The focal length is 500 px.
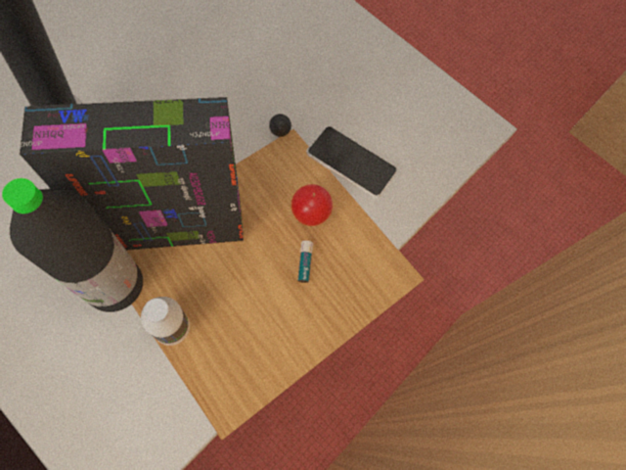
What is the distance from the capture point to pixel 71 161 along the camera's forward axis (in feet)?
1.737

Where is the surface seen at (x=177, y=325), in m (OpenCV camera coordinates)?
(-0.181, 0.121, 0.669)

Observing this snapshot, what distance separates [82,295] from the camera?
65.3 cm

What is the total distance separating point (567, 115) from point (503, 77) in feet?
0.963

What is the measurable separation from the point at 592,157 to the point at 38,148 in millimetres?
1974

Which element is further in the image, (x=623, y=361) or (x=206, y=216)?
(x=206, y=216)

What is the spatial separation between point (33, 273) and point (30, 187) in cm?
33.7

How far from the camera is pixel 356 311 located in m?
0.775

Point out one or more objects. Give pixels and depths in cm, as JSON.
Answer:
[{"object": "phone", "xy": [352, 162], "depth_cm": 86.4}, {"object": "ball", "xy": [280, 125], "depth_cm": 84.7}, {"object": "bottle", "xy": [71, 245], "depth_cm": 52.9}]

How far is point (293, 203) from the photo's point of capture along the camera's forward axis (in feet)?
2.572

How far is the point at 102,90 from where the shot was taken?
0.887m

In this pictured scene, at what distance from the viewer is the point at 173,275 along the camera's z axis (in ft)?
2.535

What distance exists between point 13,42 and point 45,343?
1.354 feet

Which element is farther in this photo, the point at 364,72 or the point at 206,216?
the point at 364,72

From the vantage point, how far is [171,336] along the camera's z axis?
0.683 m

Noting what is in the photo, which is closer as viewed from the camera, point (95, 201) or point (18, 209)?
point (18, 209)

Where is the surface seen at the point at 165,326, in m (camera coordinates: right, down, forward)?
(-0.193, 0.120, 0.656)

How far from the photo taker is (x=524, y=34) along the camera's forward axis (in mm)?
2135
